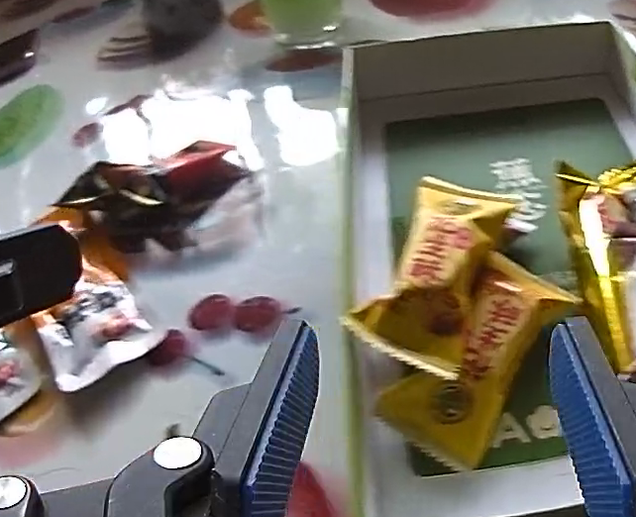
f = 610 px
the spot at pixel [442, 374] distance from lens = 18.2 cm.
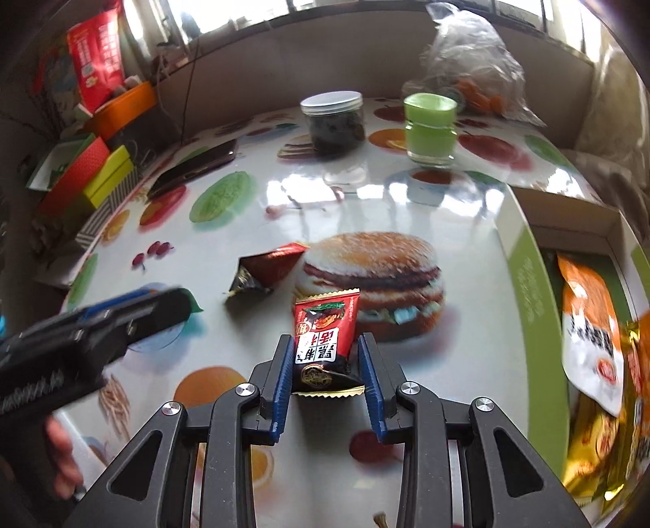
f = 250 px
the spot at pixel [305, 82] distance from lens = 40.4 cm.
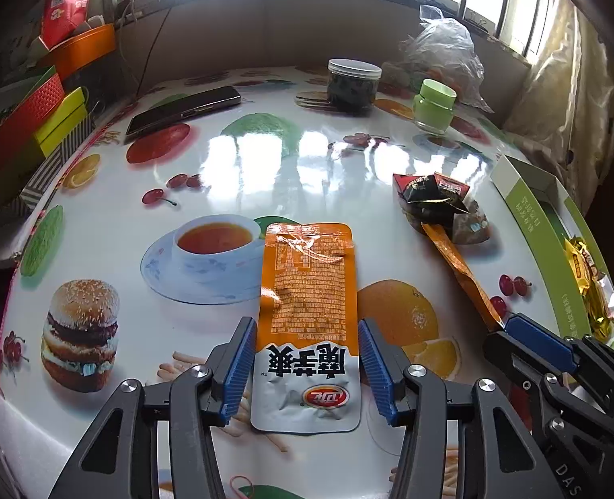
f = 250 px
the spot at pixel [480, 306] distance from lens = 11.4 cm.
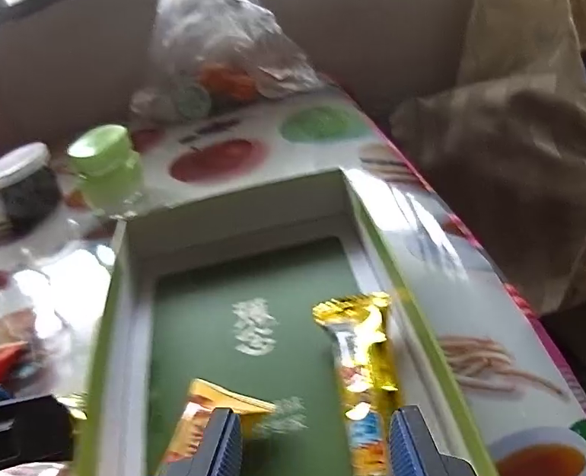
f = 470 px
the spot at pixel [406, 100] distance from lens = 69.3 cm.
